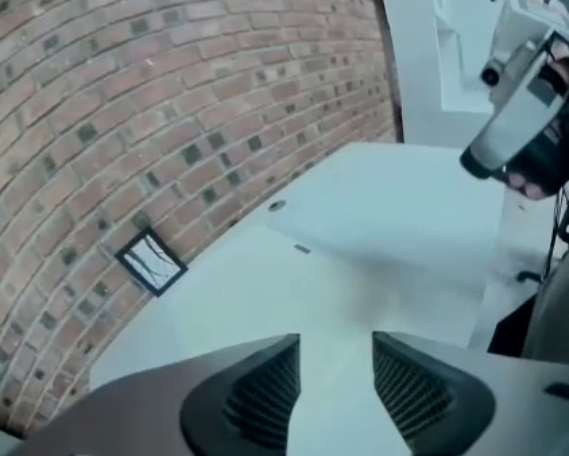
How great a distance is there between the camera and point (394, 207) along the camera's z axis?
0.407 metres

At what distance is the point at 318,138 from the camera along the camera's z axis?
0.759 meters

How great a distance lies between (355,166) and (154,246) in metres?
0.623

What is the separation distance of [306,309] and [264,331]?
0.059m

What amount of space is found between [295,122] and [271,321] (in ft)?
2.145

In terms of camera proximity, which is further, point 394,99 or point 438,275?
point 394,99

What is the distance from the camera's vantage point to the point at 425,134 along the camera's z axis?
956 millimetres

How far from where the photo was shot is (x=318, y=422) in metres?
0.183

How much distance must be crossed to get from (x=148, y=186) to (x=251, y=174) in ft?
0.940

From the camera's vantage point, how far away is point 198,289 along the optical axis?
1.169 feet

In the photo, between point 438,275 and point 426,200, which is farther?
point 426,200

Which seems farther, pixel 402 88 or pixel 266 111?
pixel 402 88

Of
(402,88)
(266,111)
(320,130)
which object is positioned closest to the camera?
(266,111)

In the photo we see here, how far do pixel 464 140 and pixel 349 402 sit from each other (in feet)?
4.200

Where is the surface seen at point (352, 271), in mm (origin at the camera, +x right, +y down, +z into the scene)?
(89, 59, 255)

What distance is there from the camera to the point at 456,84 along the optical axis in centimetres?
95.4

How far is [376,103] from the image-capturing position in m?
0.926

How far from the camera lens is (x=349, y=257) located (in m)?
0.359

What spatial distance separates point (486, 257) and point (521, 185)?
0.214m

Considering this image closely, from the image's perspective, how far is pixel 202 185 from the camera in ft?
1.827

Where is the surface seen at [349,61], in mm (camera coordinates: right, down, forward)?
(249, -753, 737)

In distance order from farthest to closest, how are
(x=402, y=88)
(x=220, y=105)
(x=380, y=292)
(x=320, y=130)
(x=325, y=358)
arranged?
(x=402, y=88) > (x=320, y=130) > (x=220, y=105) > (x=380, y=292) > (x=325, y=358)

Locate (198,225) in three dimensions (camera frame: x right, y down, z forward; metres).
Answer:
(-0.240, -0.006, 0.576)
